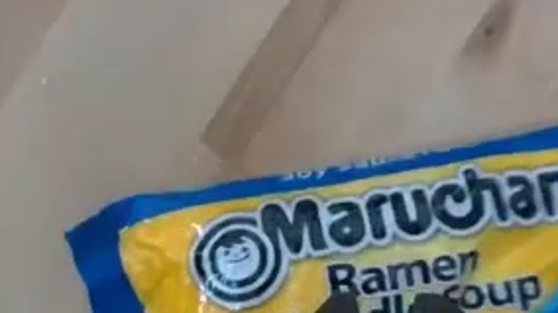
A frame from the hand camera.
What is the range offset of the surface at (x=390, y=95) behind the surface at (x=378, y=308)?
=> 2 centimetres
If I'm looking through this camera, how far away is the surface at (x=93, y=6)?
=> 16 centimetres
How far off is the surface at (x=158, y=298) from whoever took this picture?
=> 15 centimetres
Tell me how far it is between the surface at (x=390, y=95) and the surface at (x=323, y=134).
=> 2 centimetres
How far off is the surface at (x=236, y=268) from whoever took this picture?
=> 15 centimetres
